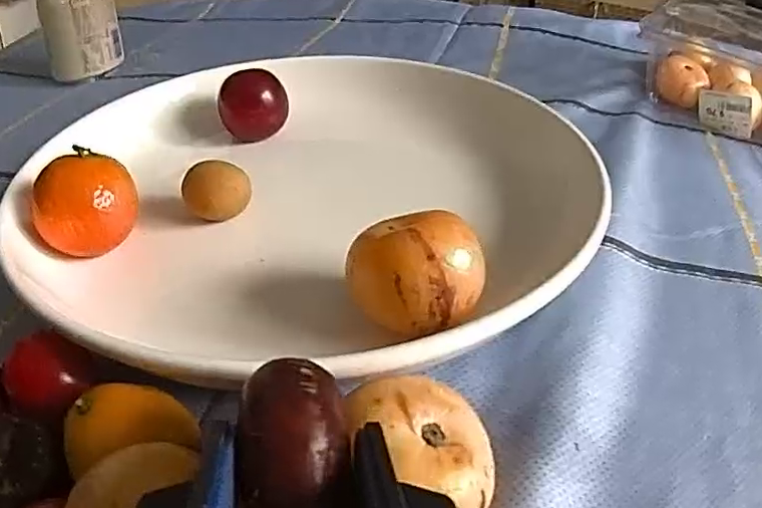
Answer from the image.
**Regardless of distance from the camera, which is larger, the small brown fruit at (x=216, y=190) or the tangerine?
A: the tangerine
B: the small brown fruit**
A

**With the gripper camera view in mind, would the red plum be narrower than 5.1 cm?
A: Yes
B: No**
A

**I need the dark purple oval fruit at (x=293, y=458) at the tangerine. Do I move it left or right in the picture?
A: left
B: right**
A

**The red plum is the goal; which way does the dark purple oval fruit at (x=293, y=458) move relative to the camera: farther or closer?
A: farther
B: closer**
A

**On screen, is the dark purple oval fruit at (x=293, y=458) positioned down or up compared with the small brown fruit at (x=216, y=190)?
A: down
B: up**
A

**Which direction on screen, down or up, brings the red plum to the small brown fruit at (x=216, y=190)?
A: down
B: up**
A

